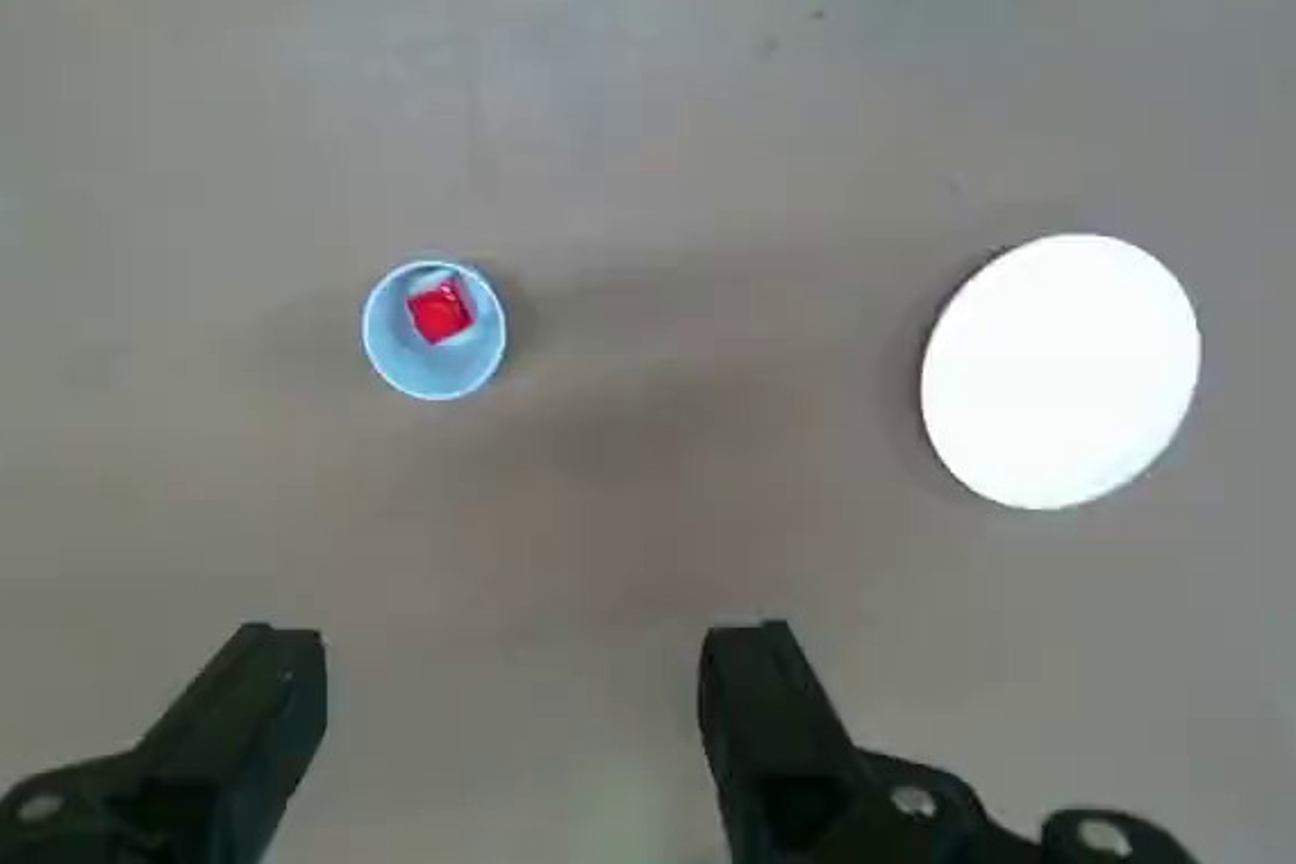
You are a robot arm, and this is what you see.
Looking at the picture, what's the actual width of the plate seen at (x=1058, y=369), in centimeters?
~18.6 cm
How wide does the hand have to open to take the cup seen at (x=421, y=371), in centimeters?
~8.1 cm
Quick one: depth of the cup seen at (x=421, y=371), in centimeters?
~51.1 cm
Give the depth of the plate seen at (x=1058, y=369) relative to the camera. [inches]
~22.6 in
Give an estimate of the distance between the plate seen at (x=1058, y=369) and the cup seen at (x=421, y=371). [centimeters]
~41.1 cm
